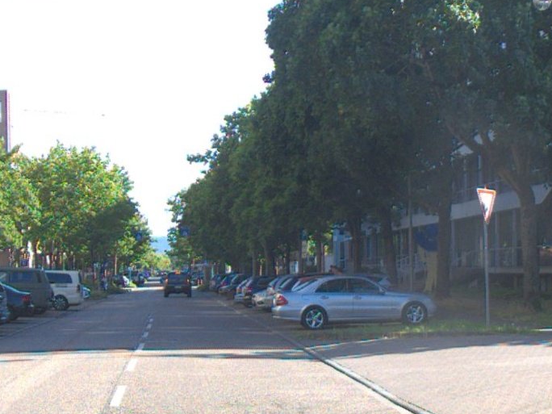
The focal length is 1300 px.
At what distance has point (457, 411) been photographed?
14.9 meters

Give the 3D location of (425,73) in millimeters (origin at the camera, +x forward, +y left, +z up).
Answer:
(36158, -4127, 3483)

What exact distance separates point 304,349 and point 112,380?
887cm

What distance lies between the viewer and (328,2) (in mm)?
33176

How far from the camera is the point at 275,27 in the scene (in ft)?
127

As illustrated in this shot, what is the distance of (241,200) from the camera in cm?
6635

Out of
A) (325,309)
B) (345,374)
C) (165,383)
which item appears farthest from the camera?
(325,309)

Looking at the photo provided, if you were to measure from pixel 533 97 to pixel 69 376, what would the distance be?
50.9ft

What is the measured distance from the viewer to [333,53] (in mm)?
31495

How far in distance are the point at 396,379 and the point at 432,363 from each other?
272cm

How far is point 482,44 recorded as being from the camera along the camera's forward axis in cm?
3173

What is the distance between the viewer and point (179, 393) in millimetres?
17563

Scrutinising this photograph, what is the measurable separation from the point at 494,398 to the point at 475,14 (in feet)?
53.4

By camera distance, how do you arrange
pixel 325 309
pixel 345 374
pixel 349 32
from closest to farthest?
pixel 345 374 → pixel 349 32 → pixel 325 309

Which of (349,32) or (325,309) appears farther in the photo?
(325,309)

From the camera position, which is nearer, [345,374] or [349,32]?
[345,374]

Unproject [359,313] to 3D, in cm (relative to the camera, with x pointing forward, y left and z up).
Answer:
(3679, -236, -288)

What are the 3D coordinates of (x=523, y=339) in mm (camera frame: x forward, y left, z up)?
(25567, -4875, -2478)

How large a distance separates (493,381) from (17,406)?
6525 millimetres

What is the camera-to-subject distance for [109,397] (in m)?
17.1

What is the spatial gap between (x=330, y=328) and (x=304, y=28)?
7.15 m

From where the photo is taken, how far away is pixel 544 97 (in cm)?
3192
